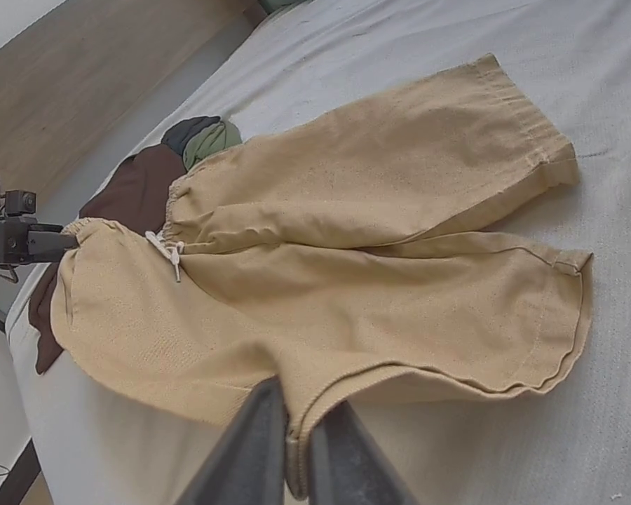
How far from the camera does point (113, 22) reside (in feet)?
2.88

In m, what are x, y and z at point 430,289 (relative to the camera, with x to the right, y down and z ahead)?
(0.075, 0.025, 0.238)

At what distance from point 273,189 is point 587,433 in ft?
1.15

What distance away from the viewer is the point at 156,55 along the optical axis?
99.7 cm

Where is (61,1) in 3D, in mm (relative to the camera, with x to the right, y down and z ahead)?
(-770, -730, 773)

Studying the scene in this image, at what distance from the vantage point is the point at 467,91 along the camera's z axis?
322 millimetres

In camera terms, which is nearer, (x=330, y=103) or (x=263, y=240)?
(x=263, y=240)

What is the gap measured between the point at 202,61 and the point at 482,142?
1148mm

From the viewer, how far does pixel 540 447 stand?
15.2cm

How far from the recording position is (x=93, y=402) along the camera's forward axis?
35.4cm

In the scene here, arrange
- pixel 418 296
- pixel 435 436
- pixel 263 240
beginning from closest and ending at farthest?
pixel 435 436
pixel 418 296
pixel 263 240

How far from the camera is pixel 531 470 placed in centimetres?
14.8

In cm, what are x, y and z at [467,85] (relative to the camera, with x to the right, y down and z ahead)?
(15.8, -16.4, 33.1)

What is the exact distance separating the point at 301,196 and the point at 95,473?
34.1 centimetres

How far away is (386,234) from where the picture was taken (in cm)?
25.6

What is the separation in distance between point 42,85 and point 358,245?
3.359 ft

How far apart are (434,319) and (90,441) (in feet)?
1.15

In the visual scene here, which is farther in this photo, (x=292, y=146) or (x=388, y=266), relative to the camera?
(x=292, y=146)

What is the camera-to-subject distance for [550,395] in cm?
16.3

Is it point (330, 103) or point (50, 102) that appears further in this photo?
point (50, 102)

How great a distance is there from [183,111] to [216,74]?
203mm

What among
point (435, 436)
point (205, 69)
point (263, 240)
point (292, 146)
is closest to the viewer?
point (435, 436)

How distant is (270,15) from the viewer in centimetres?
118.9
